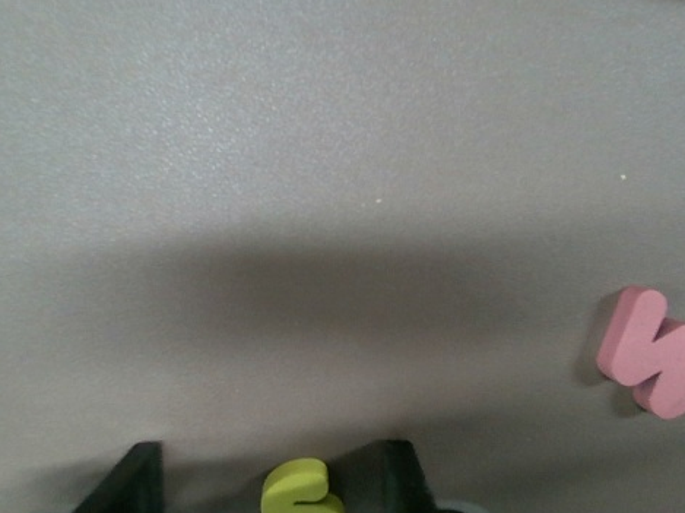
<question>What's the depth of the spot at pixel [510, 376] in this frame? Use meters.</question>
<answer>Roughly 0.153 meters from the viewpoint.</answer>
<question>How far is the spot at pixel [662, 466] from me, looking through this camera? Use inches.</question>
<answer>Looks like 6.3 inches.</answer>
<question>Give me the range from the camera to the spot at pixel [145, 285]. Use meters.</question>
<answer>Around 0.141 meters.</answer>
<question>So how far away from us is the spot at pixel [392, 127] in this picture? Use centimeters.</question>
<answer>It's roughly 14.3 centimeters from the lens.</answer>
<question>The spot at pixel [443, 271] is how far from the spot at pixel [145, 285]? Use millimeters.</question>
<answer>approx 76 millimeters</answer>
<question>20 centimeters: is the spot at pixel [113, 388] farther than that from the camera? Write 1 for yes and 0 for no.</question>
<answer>0</answer>
